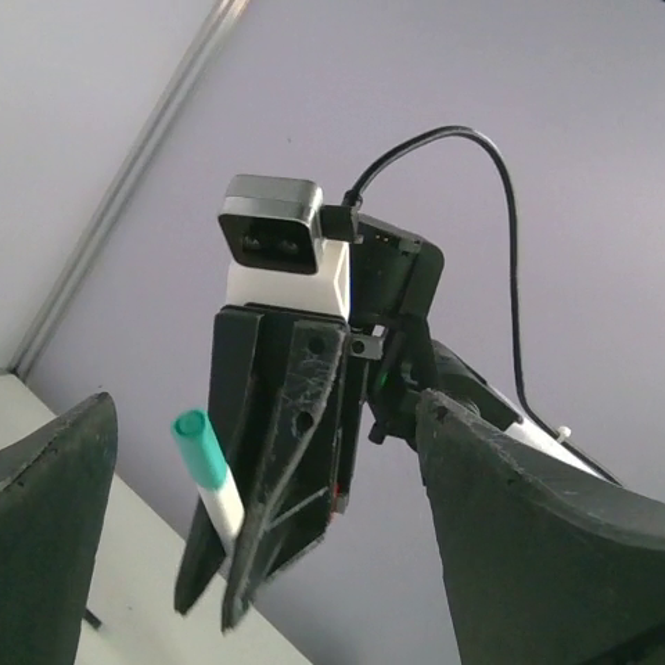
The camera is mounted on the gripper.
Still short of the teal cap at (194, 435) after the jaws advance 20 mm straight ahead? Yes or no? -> no
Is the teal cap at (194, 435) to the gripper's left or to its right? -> left
